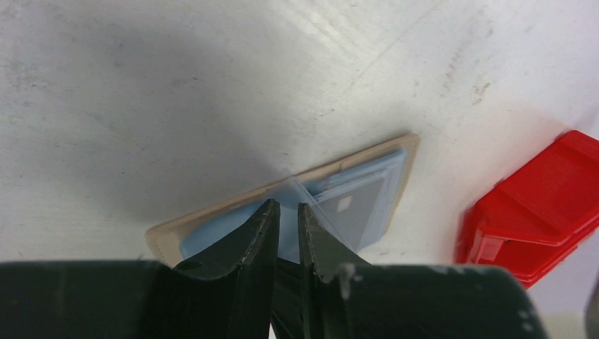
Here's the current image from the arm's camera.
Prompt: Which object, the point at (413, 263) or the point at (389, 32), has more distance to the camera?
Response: the point at (413, 263)

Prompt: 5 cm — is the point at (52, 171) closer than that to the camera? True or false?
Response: false

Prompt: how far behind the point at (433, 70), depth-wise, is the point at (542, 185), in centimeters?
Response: 16 cm

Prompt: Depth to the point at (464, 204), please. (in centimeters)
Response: 33 cm

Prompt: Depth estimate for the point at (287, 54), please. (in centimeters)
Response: 11 cm

